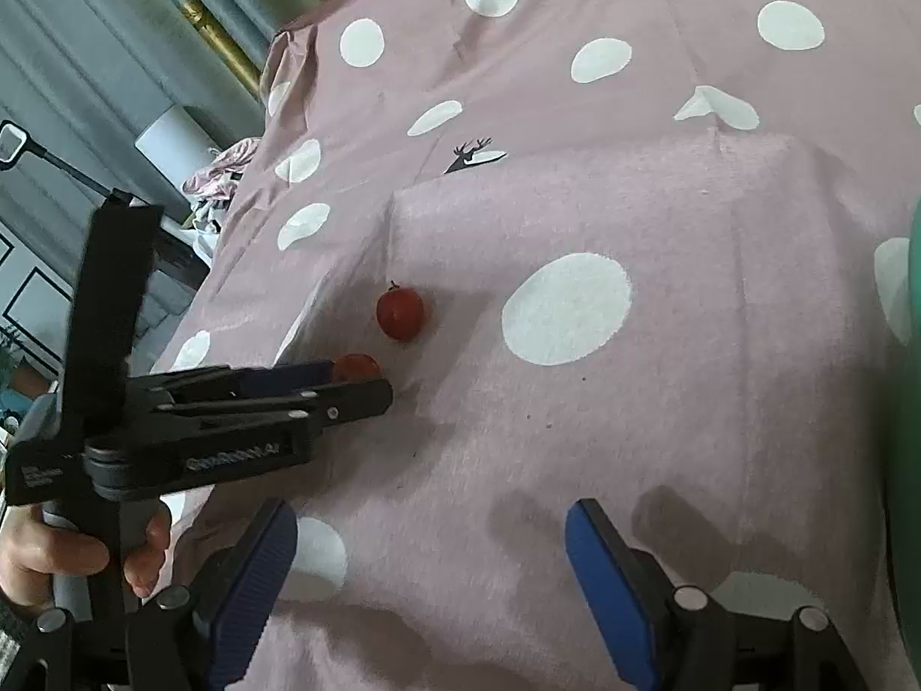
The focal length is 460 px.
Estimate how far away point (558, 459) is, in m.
0.177
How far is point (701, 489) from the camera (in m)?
0.132
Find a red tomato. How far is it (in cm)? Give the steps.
Pixel: (401, 308)
Opposite edges: (384, 332), (418, 294)
Size in pixels = √((418 − 384)² + (332 − 294)²) = 51 px
Real size ≈ 2.9 cm
Depth = focal length × real size / size in pixels = 460 × 2.9 / 51 = 26.2 cm
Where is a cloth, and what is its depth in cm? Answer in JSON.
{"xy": [638, 145], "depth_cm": 21.5}
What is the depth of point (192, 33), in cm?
81.3
